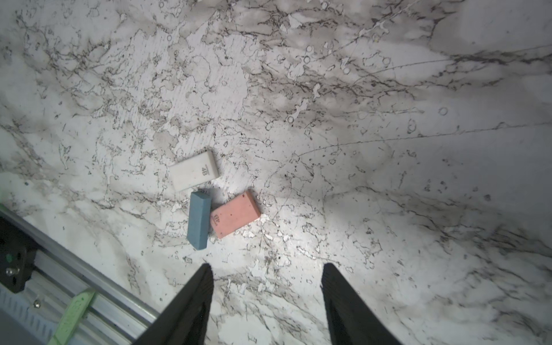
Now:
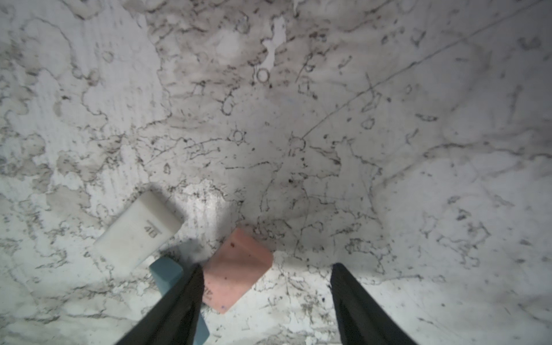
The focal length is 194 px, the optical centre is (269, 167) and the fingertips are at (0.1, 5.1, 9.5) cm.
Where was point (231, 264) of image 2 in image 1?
[237, 207]
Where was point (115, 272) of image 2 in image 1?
[165, 191]
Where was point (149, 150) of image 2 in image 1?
[221, 131]
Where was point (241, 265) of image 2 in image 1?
[243, 210]
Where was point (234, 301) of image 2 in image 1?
[229, 232]
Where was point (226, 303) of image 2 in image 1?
[224, 231]
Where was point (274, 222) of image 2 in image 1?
[269, 196]
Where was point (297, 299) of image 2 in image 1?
[264, 252]
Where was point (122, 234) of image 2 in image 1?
[186, 167]
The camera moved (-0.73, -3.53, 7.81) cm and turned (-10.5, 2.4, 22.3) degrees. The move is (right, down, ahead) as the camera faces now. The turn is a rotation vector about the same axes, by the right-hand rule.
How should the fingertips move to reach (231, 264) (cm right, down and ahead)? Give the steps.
Match in image 1: (237, 207)
Lens distortion: small
Without the rotation = (237, 207) rotated by (10.5, -2.4, -22.3) degrees = (240, 182)
Shift in y = 182 − 264 = -82 px
Pixels from centre = 182 − 167 = 15 px
Depth = (focal length × move down − pixels from centre × move ahead) ÷ shift = (194 × (-3.53) − 15 × 7.81) ÷ (-82) = (-684.82 − 117.15) ÷ (-82) = -801.97 ÷ (-82) = 9.8 cm
Right of the camera ≈ -1.9 cm
Down from the camera ≈ 4.6 cm
Offset = (right, down, depth) − fingertips = (-1.9, 4.6, 9.8) − (0.1, 5.1, 9.5) = (-2.0, -0.5, 0.3) cm
Would closing now pinch that exact spot? yes
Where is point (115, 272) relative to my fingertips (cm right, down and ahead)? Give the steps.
Match in image 1: (165, 191)
Lens distortion: small
Without the rotation = (165, 191) rotated by (10.5, -2.4, -22.3) degrees = (167, 195)
Shift in y = 195 − 272 = -77 px
Pixels from centre = 195 − 167 = 28 px
Depth = (focal length × move down − pixels from centre × move ahead) ÷ shift = (194 × (-3.53) − 28 × 7.81) ÷ (-77) = (-684.82 − 218.68) ÷ (-77) = -903.5 ÷ (-77) = 11.7 cm
Right of the camera ≈ -9.3 cm
Down from the camera ≈ 6.0 cm
Offset = (right, down, depth) − fingertips = (-9.3, 6.0, 11.7) − (0.1, 5.1, 9.5) = (-9.4, 0.9, 2.2) cm
Would closing now pinch that exact spot? no
